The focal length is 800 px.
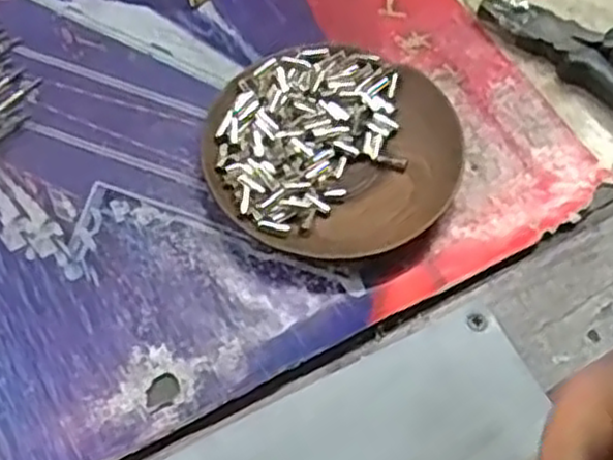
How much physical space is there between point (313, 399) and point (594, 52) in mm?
226

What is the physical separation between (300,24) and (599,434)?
10.99 inches

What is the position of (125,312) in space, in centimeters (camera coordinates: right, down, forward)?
(-7.6, 3.5, 33.6)

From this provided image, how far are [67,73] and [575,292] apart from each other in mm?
261

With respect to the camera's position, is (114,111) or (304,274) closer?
(304,274)

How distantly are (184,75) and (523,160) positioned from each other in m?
0.170

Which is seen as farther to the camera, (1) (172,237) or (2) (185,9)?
(2) (185,9)

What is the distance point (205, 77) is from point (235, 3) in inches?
2.10

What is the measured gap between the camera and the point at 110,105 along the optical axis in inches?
15.28

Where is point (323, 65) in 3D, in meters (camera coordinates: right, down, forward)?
(0.008, -0.079, 0.384)

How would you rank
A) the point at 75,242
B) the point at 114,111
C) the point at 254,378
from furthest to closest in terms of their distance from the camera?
the point at 114,111
the point at 75,242
the point at 254,378

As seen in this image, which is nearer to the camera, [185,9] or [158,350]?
[158,350]

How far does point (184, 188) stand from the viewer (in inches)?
14.38

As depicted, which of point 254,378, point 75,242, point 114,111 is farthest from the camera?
point 114,111

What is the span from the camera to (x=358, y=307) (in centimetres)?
33.9

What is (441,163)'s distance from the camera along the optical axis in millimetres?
363

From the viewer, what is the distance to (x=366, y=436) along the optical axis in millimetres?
306

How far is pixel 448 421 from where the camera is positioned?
1.007 ft

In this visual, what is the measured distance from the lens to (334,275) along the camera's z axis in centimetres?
34.8

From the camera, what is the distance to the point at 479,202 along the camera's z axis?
368mm

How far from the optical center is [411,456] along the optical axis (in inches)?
11.86

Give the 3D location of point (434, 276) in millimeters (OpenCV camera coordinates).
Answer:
(56, 20, 346)

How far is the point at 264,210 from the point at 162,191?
51 millimetres
